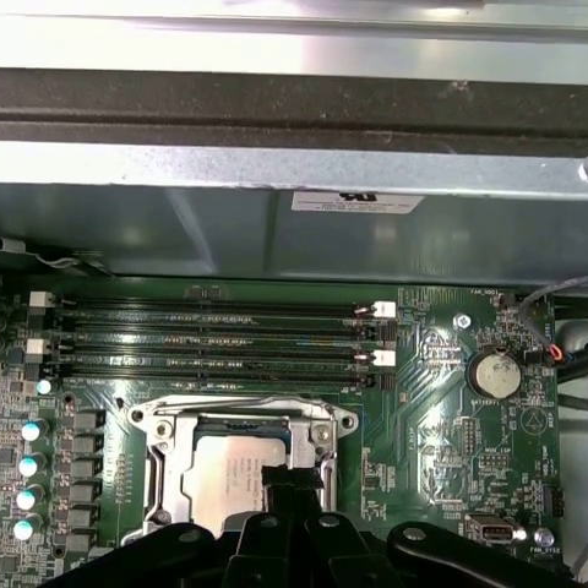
How do I get the round coin battery located at (494, 371) to the location of the board located at (433, 418)? Answer in camera directions: left/right, up/down, forward/back. Report lengths in centimeters.
2.6cm to the left, 2.1cm down and 0.4cm forward.
For the cover located at (164, 429) to end up horizontally centred in the image, which way sideways does it need to move?
Right.
If the cpu located at (230, 471) had to go to where the round coin battery located at (494, 371) is, what would the move be in the camera's left/right, up/down and forward/back directions? Report lengths in centimeters.
11.6cm to the right, 4.1cm up and 0.7cm forward.
Is a gripper opening of 1cm wide enough to fit around the round coin battery?
No.
